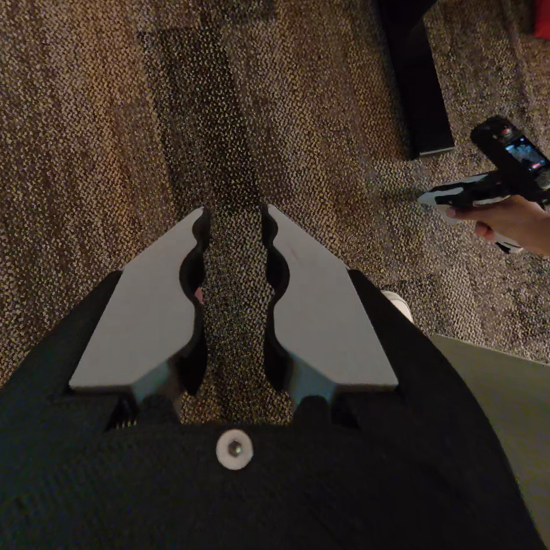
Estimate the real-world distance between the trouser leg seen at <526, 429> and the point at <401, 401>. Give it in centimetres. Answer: About 29.1cm.
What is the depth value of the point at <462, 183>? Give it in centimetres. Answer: About 52.3cm.
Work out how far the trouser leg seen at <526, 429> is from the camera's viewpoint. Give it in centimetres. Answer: About 28.5cm.
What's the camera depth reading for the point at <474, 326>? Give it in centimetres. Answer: About 63.2cm.
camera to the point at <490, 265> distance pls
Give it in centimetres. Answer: About 63.8cm.
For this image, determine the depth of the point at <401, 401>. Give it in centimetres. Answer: About 6.8cm.
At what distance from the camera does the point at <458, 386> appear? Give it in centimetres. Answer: About 7.2cm.
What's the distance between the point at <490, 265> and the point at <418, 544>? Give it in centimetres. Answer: About 70.5cm.
